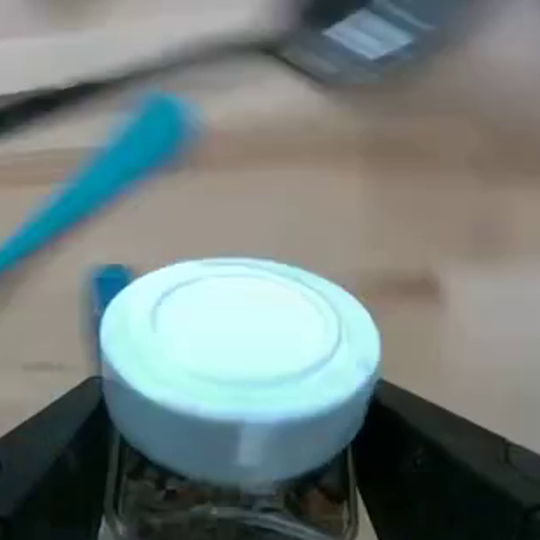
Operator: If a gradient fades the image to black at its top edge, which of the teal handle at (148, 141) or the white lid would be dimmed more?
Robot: The teal handle.
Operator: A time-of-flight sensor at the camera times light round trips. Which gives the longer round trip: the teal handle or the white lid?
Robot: The teal handle.
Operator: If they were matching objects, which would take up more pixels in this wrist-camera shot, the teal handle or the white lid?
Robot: The white lid.
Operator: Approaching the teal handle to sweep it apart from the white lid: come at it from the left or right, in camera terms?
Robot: Right.
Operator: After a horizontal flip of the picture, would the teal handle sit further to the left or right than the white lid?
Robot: Right.
